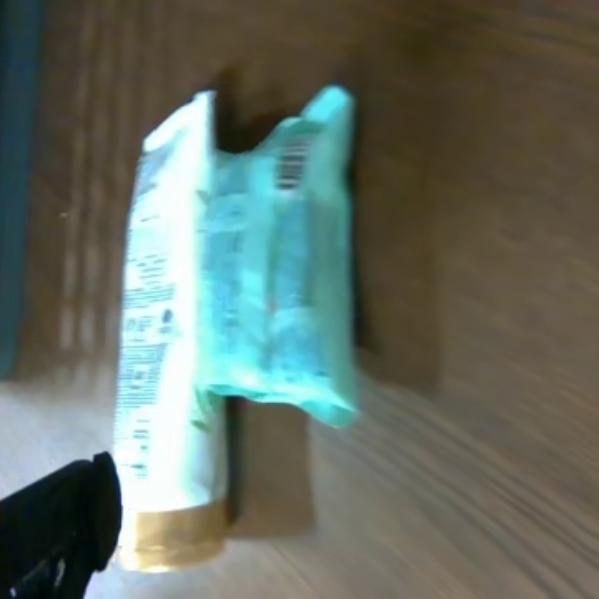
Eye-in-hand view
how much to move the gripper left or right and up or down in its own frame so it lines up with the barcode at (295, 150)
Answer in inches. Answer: Move the gripper 1.1 inches to the left and 1.4 inches up.
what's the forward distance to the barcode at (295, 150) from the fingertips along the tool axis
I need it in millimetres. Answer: Roughly 147 millimetres ahead of the tips.
